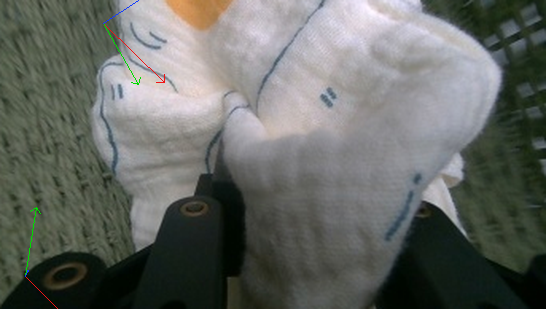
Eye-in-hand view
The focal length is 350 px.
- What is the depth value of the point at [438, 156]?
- 7 centimeters
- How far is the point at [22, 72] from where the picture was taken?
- 14 centimeters
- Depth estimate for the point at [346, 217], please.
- 7 centimeters
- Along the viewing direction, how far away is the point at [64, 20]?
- 15 centimeters
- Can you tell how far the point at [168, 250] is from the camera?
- 6 centimeters
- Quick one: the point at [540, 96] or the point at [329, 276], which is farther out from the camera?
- the point at [540, 96]
